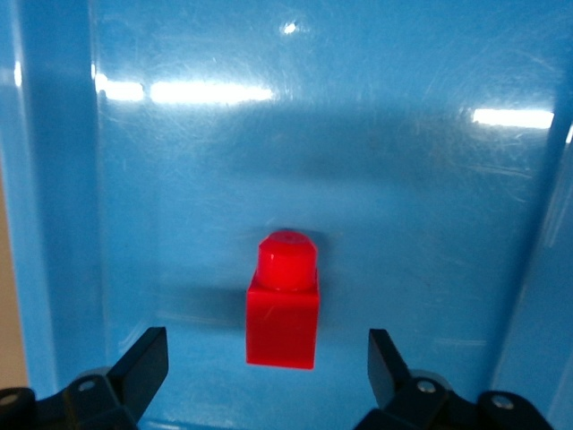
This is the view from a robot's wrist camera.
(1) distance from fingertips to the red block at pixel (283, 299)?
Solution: The gap is 32 millimeters.
